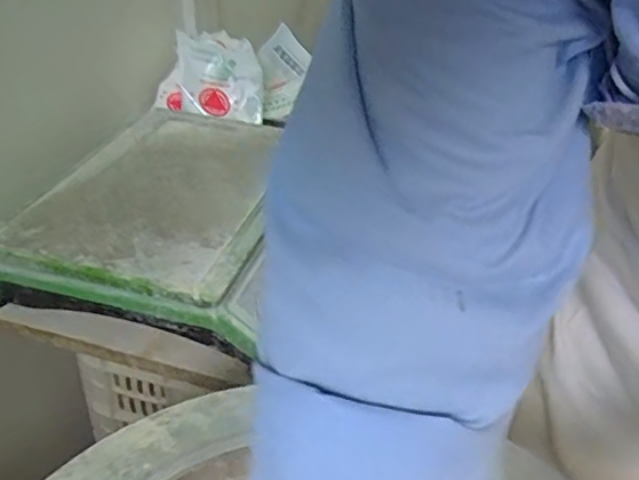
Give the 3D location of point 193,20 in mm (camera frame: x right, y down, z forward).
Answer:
(-199, -348, 1008)

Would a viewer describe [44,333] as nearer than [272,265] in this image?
No

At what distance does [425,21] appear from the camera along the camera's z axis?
0.674 ft

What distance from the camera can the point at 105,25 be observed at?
2.734 feet

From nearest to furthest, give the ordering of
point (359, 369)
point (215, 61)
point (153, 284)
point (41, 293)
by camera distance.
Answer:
point (359, 369)
point (153, 284)
point (41, 293)
point (215, 61)

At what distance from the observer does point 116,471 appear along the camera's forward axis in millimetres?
350

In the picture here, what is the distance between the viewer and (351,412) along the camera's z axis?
0.22 metres

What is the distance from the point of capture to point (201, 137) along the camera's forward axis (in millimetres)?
782

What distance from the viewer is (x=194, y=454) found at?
13.62 inches

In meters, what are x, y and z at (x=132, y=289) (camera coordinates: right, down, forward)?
(-0.159, 0.042, 0.542)

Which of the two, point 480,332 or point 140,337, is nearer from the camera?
point 480,332

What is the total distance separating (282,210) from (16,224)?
441mm

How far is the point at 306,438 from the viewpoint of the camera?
22.4 centimetres

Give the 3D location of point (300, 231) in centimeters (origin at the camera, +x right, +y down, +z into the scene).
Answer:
(-0.7, -0.3, 23.0)

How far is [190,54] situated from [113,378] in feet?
1.37

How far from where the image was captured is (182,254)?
0.57 meters

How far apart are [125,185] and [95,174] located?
4.2 centimetres

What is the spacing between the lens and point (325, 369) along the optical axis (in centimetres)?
22.4

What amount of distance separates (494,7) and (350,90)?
55mm

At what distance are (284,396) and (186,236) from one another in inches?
15.20

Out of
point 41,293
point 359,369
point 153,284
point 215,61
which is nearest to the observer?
point 359,369

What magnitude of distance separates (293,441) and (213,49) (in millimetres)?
706

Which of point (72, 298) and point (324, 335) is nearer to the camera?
point (324, 335)
